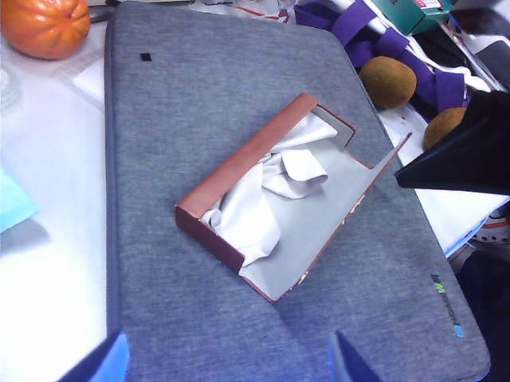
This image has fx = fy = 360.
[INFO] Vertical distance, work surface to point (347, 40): 3 cm
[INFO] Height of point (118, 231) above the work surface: 2 cm
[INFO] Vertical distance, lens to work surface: 26 cm
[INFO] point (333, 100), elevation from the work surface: 3 cm
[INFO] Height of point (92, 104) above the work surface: 0 cm
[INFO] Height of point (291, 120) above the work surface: 6 cm
